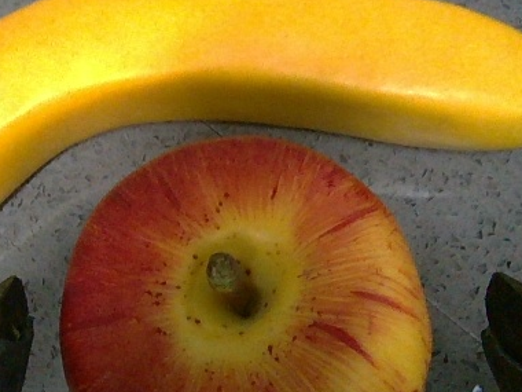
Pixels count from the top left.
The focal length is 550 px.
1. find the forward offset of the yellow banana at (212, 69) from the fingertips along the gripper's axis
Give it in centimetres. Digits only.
5
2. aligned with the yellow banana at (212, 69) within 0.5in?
no
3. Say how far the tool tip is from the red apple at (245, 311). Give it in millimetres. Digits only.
15
